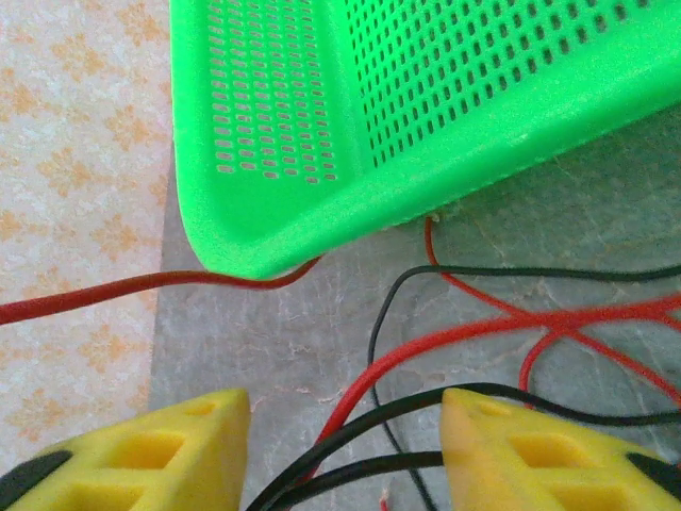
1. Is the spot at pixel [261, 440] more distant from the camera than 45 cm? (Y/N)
N.
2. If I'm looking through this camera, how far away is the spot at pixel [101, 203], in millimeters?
518 mm.
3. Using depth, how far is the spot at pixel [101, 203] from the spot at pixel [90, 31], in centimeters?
21.2 cm.
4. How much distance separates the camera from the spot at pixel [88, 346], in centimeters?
50.9 cm.
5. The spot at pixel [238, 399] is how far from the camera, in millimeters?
84 mm.
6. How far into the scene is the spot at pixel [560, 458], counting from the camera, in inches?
2.8 in.
